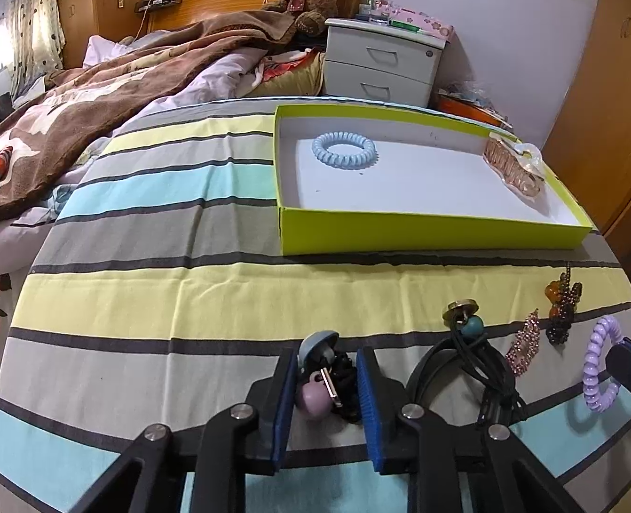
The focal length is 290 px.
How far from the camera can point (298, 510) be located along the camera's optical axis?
82 mm

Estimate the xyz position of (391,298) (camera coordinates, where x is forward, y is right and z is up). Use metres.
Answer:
(0.151, 0.041, -0.022)

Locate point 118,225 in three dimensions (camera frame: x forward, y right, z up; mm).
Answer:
(174, -143, 26)

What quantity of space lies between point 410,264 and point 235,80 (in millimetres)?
696

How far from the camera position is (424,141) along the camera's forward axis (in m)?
0.270

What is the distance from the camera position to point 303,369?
11.2 cm

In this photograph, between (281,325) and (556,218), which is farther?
(556,218)

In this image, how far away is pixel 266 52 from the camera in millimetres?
793

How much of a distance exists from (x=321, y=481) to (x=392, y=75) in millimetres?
1055

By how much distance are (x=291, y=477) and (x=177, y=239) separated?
0.147 m

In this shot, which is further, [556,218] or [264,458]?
[556,218]

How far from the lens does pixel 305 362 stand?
11.1cm

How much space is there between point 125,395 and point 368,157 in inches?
9.14

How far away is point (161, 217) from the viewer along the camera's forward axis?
0.180 meters

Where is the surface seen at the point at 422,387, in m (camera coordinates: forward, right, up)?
(0.111, 0.047, -0.057)

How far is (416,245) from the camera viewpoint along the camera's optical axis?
0.167 m

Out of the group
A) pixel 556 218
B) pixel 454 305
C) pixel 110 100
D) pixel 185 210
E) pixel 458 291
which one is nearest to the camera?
pixel 454 305

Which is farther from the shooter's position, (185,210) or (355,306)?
(185,210)

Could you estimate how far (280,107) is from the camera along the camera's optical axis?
23.2cm

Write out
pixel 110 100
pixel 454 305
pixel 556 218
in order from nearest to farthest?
pixel 454 305
pixel 556 218
pixel 110 100

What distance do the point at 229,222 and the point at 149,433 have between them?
137 mm

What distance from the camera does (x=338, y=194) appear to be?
0.658 ft

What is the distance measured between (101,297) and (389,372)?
166 millimetres
